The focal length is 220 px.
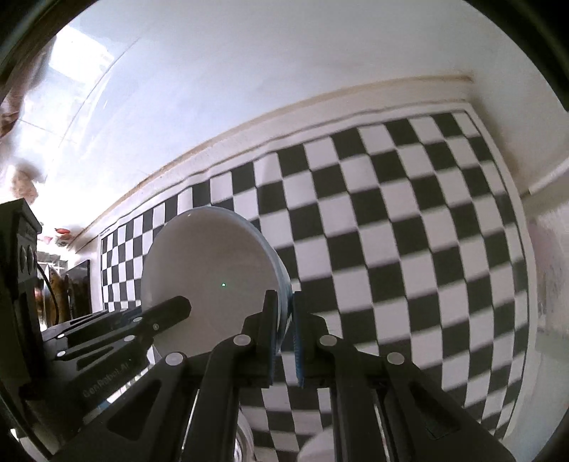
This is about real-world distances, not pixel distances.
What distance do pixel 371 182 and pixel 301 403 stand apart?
0.931 ft

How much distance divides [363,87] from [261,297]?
27.1cm

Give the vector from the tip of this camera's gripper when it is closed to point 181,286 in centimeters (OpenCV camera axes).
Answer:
(-8.2, 0.0, 3.0)

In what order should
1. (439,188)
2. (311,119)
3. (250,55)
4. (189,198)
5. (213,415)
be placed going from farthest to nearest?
(189,198)
(311,119)
(439,188)
(250,55)
(213,415)

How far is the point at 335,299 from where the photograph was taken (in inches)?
9.08

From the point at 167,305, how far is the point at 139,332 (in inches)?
1.29

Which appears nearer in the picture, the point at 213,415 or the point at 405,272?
the point at 213,415

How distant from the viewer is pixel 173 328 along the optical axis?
0.481ft

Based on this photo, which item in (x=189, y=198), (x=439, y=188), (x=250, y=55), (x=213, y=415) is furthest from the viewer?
(x=189, y=198)

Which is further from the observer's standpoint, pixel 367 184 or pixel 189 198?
pixel 189 198

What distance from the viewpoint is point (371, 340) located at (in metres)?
0.208

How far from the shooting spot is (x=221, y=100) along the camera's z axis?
0.219 meters

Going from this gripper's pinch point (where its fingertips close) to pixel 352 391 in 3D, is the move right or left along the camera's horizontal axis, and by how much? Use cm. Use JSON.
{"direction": "right", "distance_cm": 1.9}

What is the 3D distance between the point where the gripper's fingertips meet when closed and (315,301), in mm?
119

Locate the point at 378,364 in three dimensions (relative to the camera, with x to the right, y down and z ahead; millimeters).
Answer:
(35, 46, 67)

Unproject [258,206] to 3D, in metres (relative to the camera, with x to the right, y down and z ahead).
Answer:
(-0.032, -0.043, 0.282)

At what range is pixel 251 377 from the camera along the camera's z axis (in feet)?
0.215

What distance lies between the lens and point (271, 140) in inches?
11.42

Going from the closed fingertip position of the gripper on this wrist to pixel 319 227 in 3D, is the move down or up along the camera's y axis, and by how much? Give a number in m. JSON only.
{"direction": "up", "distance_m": 0.051}

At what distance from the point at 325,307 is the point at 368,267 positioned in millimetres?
65

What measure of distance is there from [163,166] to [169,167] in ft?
0.040

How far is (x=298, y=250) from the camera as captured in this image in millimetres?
255

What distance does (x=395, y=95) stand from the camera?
0.722 feet

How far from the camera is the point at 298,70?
193mm

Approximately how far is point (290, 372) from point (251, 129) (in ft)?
1.043

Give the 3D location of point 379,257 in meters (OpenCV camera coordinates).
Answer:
(0.103, 0.019, 0.221)
